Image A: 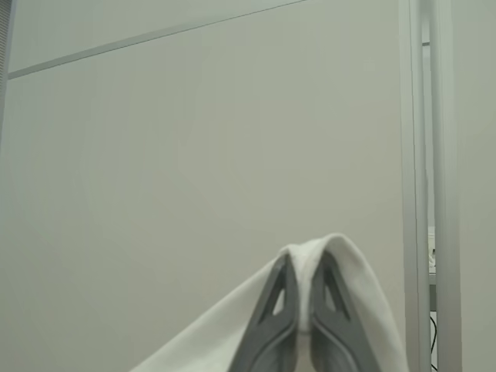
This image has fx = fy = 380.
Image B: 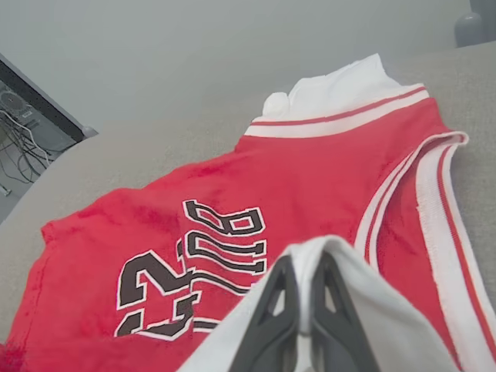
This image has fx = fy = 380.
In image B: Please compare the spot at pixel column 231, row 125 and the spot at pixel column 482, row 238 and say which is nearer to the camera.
That would be the spot at pixel column 482, row 238.
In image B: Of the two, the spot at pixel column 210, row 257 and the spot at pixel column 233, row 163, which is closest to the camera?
The spot at pixel column 210, row 257, by the look of it.
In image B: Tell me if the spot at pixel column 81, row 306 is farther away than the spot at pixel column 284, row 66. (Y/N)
N.
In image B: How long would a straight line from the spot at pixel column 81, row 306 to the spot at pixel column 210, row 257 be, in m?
Around 0.139 m.
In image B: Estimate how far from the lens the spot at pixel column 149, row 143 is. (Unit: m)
0.514 m, roughly.
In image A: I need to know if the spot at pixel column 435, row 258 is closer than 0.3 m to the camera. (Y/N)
N.
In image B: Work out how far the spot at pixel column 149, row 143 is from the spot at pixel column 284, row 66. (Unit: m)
Just about 0.327 m.
